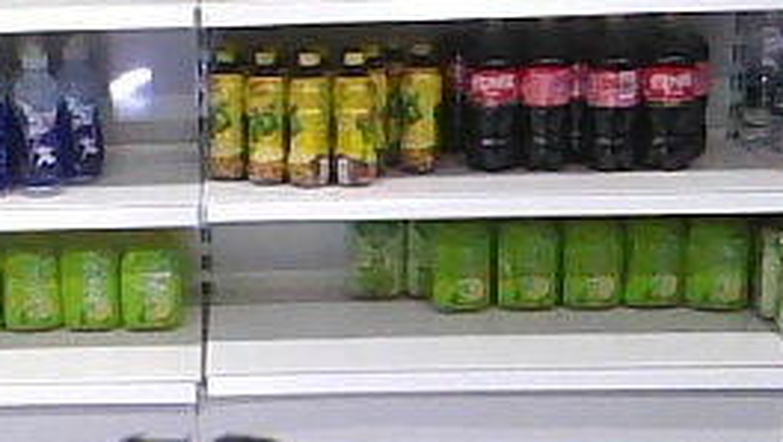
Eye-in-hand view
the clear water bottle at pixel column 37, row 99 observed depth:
221.5 cm
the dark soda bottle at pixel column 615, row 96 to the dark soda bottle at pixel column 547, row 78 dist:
10.6 cm
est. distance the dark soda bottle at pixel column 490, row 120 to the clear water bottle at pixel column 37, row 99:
69.5 cm
